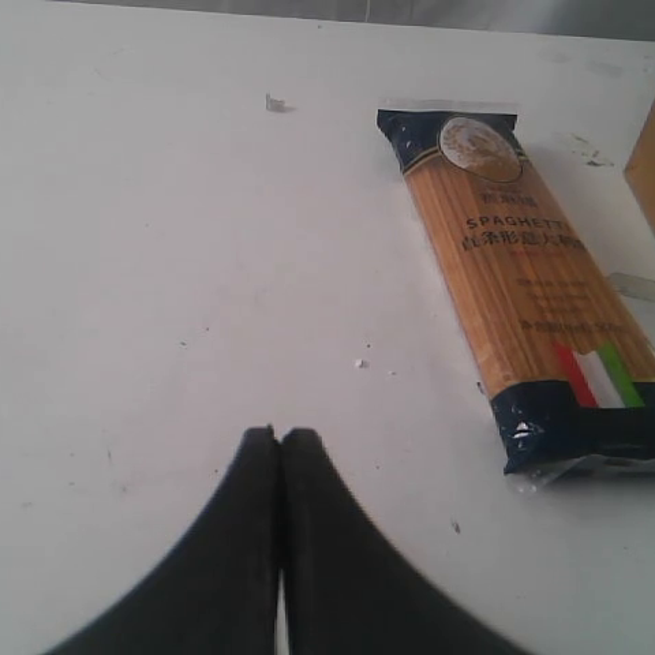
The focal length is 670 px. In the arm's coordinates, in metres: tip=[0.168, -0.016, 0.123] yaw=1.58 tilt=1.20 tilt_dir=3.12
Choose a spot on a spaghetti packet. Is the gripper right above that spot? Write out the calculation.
Spaghetti packet: pixel (534, 287)
Spot straight below the gripper: below the image
Error right in the image ≈ 0.148 m
Error up in the image ≈ 0.204 m
Image right, in the arm's axes = (cos(yaw), sin(yaw)) = (cos(1.58), sin(1.58)) = (-0.009, 1.000)
Image up, in the arm's axes = (-sin(yaw), cos(yaw)) = (-1.000, -0.009)
Move = error right × image right + error up × image up = 0.148 × (-0.009, 1.000) + 0.204 × (-1.000, -0.009) = (-0.205, 0.146) m
New position = tip + move = (0.168, -0.016) + (-0.205, 0.146) = (-0.037, 0.130) m
Distance to move = √((-0.205)² + 0.146²) = 0.252 m
Lined up (within 0.02 m)? 0.252 ≥ 0.02, so no
